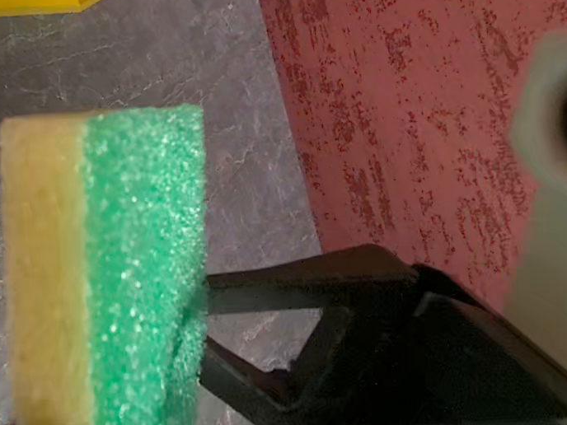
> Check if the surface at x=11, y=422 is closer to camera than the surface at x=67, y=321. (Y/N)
N
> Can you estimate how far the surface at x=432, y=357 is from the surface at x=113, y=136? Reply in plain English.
Just about 118 mm.
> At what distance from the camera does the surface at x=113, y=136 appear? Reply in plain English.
Approximately 88 mm.
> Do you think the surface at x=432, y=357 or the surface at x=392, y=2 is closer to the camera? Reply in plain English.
The nearer one is the surface at x=432, y=357.
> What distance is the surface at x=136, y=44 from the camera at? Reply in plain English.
It's about 441 mm away.
